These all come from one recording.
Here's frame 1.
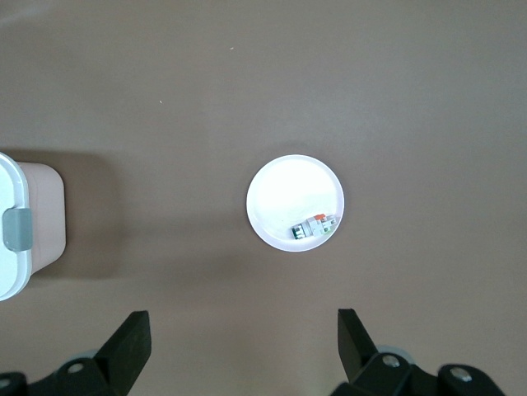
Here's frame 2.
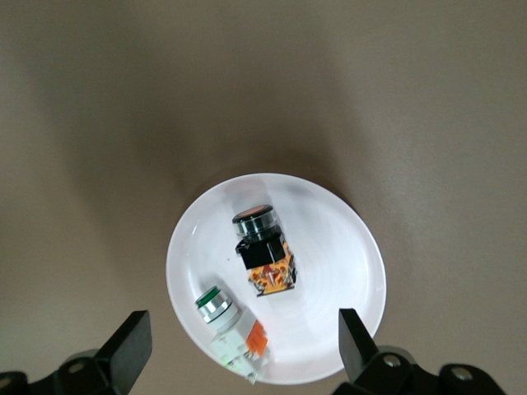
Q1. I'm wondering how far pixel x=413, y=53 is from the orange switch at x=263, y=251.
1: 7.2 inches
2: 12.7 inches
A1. 1: 7.2 inches

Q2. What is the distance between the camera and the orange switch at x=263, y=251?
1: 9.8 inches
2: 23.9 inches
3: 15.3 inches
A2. 1: 9.8 inches

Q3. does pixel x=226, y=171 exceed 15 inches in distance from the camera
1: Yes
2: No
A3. 2: No

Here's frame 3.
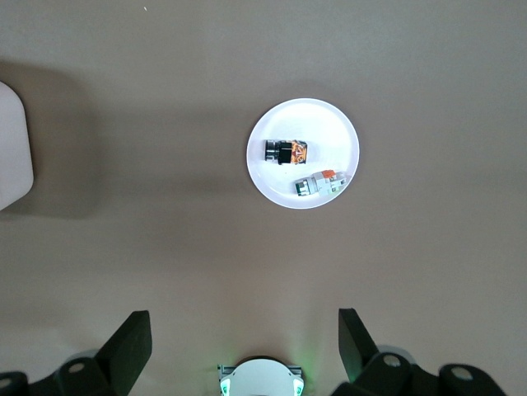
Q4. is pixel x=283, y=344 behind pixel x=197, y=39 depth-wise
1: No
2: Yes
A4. 2: Yes

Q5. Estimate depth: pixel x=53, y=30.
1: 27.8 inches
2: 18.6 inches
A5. 2: 18.6 inches

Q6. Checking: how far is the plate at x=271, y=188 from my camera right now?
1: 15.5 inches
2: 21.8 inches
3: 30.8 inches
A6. 2: 21.8 inches

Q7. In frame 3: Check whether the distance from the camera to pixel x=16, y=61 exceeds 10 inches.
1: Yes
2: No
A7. 1: Yes

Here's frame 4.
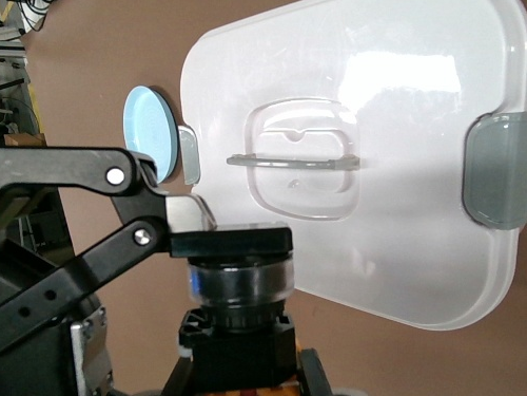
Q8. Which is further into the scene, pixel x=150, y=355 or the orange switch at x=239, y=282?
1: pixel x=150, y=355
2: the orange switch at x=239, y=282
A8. 1: pixel x=150, y=355

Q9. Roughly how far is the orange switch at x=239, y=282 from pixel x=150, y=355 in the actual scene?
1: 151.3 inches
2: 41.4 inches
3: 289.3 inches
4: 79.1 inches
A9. 2: 41.4 inches

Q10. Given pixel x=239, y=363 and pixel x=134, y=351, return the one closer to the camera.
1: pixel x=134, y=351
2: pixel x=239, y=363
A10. 2: pixel x=239, y=363

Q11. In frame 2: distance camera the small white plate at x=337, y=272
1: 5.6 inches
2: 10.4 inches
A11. 2: 10.4 inches

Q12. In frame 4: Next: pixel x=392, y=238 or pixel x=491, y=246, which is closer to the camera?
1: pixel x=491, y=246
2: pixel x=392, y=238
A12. 1: pixel x=491, y=246

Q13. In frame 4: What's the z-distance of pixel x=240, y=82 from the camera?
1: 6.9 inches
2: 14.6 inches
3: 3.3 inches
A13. 2: 14.6 inches

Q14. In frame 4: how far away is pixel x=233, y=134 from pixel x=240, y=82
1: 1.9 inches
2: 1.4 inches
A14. 1: 1.9 inches

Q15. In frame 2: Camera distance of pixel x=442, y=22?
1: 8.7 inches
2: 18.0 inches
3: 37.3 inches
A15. 1: 8.7 inches

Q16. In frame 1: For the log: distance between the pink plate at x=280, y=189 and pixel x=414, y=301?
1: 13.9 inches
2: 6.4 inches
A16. 1: 13.9 inches

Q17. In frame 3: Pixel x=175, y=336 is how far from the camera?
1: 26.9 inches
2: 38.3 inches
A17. 1: 26.9 inches

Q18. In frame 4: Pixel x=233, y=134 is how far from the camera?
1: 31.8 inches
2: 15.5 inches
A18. 2: 15.5 inches

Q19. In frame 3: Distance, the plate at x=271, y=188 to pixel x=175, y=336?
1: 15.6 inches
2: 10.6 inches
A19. 1: 15.6 inches

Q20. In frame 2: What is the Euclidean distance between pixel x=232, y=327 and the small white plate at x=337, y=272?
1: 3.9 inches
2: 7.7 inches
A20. 1: 3.9 inches

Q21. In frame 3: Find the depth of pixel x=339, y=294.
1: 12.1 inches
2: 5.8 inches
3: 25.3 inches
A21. 3: 25.3 inches

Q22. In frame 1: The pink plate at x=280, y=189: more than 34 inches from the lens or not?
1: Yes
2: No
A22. 2: No

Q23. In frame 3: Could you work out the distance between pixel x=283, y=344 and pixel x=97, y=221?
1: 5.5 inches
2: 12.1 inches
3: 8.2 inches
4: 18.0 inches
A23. 4: 18.0 inches

